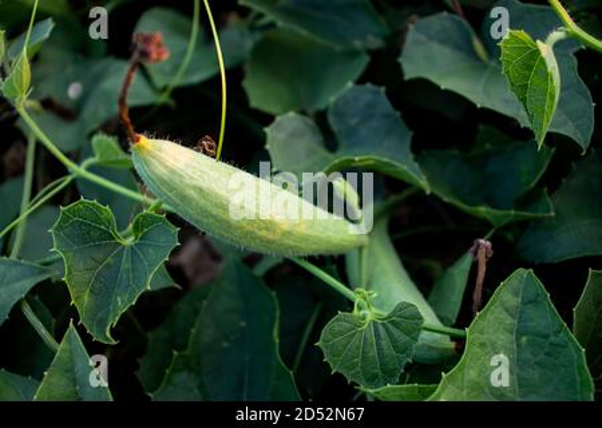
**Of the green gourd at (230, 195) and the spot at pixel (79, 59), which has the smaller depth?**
The green gourd at (230, 195)

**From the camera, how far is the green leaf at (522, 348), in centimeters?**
About 45.3 centimeters

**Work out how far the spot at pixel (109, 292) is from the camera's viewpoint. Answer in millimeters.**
About 491 millimeters

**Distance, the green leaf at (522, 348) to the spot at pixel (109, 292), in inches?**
About 6.7 inches

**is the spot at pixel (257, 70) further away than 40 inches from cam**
No

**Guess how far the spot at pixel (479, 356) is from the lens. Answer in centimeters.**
About 45.4 centimeters

